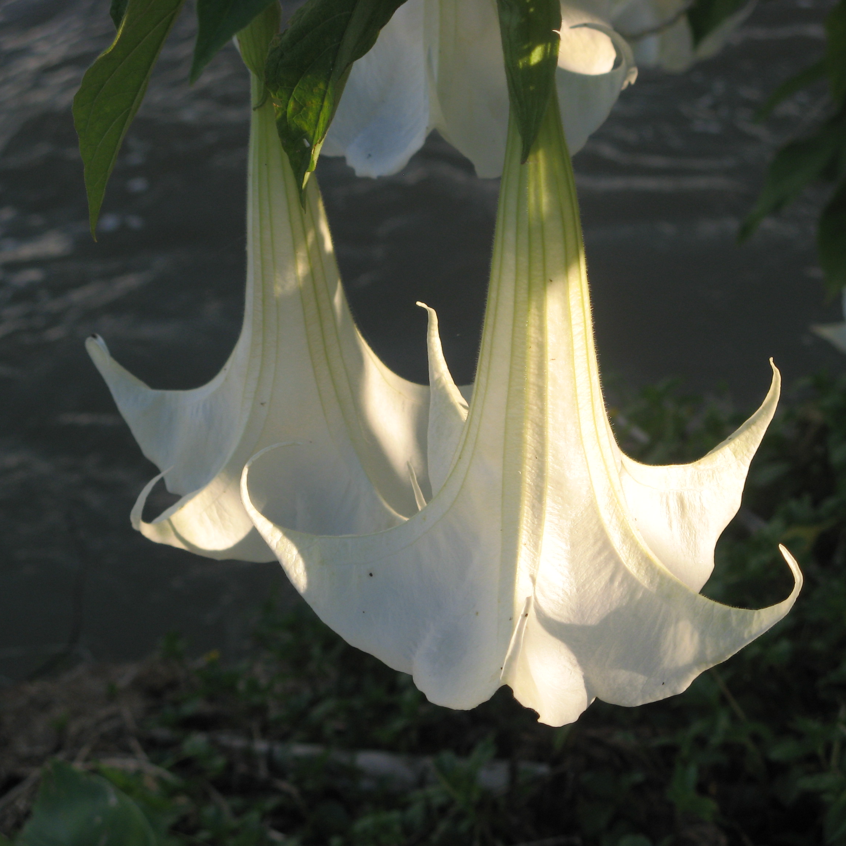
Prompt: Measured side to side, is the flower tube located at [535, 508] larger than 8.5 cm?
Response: yes

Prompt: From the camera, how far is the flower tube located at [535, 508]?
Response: 44.2 cm

